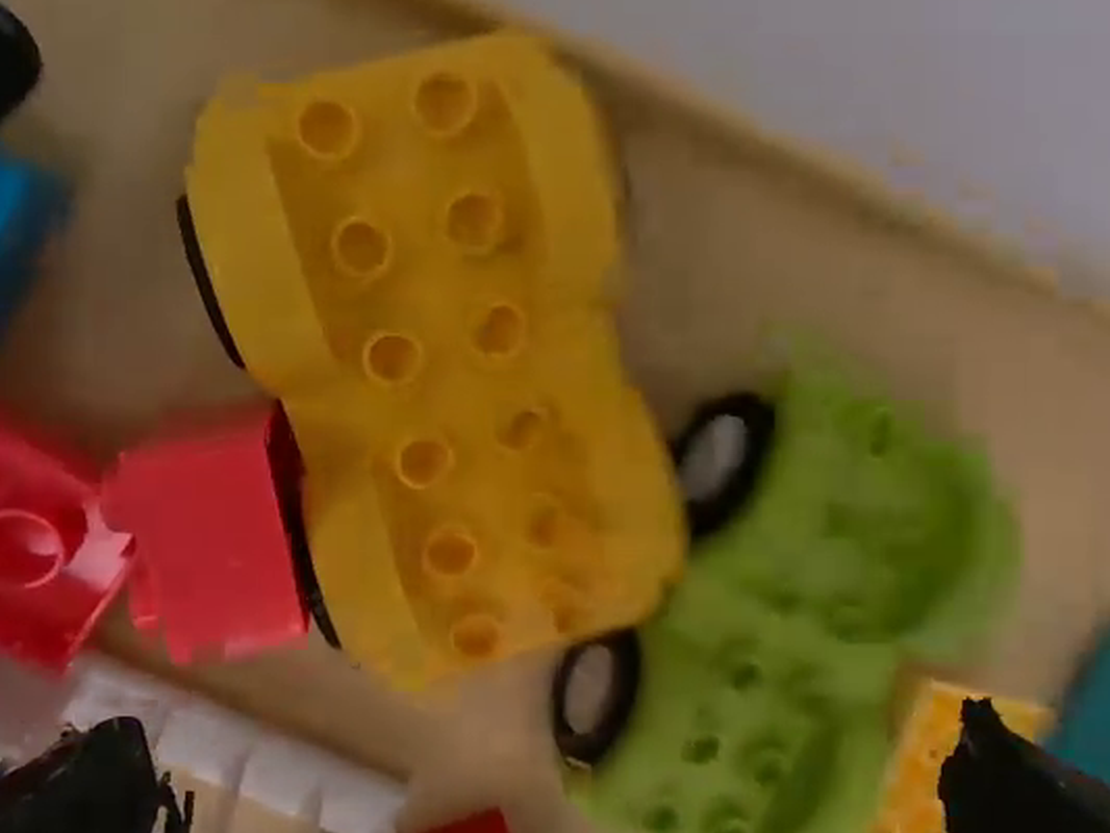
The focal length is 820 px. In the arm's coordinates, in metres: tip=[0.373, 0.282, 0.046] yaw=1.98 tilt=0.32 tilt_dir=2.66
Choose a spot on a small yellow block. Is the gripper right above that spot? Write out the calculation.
Small yellow block: pixel (917, 790)
Going straight down, the gripper lands at: (486, 631)
Offset right in the picture ≈ 0.094 m
Offset up in the picture ≈ -0.053 m
Picture right, in the arm's axes = (cos(yaw), sin(yaw)) = (cos(1.98), sin(1.98)) = (-0.398, 0.917)
Picture up, in the arm's axes = (-sin(yaw), cos(yaw)) = (-0.917, -0.398)
Move = offset right * picture right + offset up * picture up = 0.094 * (-0.398, 0.917) + (-0.053) * (-0.917, -0.398) = (0.011, 0.107) m
Goal = tip + move = (0.373, 0.282) + (0.011, 0.107) = (0.384, 0.389) m
Length of the move = sqrt(0.011^2 + 0.107^2) = 0.108 m
Lined up (within 0.02 m)? 0.108 >= 0.02, so no
